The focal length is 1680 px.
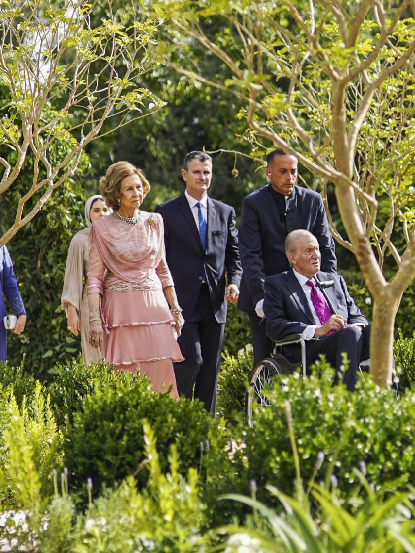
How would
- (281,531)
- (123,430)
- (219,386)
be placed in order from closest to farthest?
(281,531) < (123,430) < (219,386)

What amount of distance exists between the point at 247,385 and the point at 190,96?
745 inches

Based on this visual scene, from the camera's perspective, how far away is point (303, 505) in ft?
18.0

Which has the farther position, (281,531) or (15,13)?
(15,13)

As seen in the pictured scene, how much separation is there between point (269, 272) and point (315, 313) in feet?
3.72

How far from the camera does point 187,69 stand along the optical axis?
81.4ft

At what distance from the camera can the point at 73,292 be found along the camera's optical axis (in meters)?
12.3

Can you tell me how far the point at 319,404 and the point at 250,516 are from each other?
3.51 feet

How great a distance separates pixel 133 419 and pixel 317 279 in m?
3.87

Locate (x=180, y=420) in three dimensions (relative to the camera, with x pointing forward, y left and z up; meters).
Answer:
(7.33, 0.12, -0.63)

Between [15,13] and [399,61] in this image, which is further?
[15,13]

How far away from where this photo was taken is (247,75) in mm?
6360

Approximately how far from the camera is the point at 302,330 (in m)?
10.2

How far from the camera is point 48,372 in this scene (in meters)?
15.1

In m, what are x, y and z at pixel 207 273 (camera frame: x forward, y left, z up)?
(12.27, 0.00, 0.02)

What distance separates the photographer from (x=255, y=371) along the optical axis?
10513mm

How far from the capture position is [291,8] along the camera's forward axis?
23.6ft

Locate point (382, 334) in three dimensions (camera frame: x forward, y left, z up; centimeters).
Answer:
(743, -77, -26)

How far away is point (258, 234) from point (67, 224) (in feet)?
12.1

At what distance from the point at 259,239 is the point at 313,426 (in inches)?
211

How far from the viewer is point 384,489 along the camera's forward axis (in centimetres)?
595

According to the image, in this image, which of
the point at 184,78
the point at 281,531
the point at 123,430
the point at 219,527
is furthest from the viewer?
the point at 184,78

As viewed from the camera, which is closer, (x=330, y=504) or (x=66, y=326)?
(x=330, y=504)
